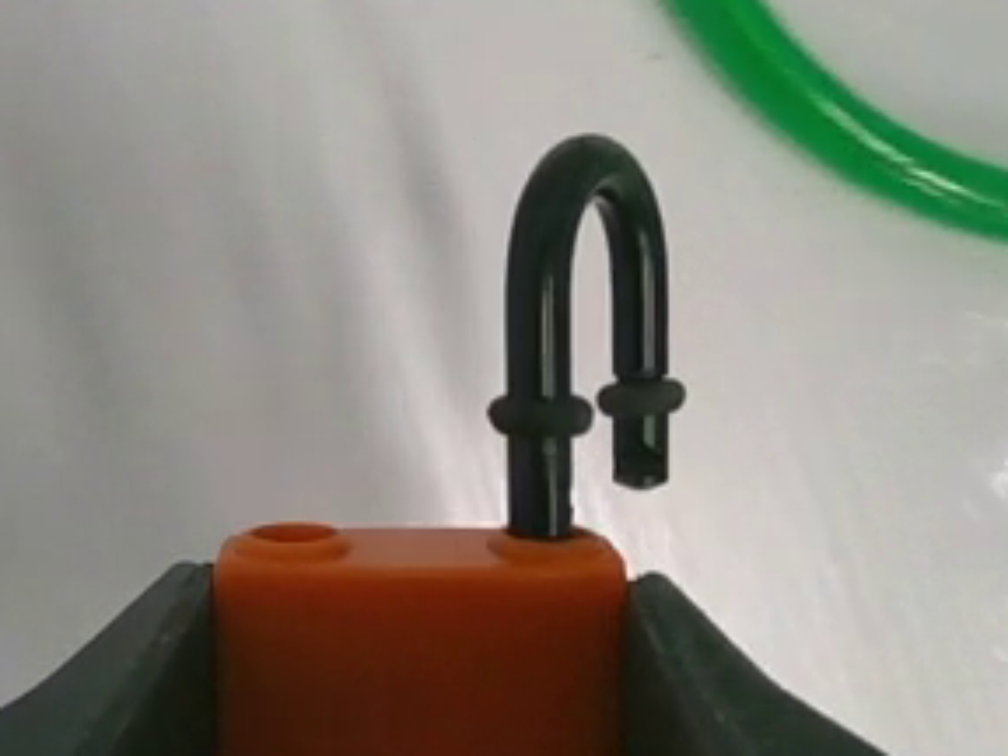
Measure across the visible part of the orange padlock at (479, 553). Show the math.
Actual size ≈ 3.8 cm
Edges: (243, 532), (623, 567)
Size in pixels = √((623 − 243)² + (567 − 532)²) = 382 px
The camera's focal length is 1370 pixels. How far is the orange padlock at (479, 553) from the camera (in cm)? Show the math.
Distance = focal length × actual size ÷ size in pixels = 1370 × 3.8 ÷ 382 = 13.6 cm
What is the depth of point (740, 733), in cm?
9.7
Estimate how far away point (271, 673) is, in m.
0.13
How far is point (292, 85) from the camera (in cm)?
22.3
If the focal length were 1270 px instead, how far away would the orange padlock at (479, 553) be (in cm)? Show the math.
Distance = focal length × actual size ÷ size in pixels = 1270 × 3.8 ÷ 382 = 12.6 cm
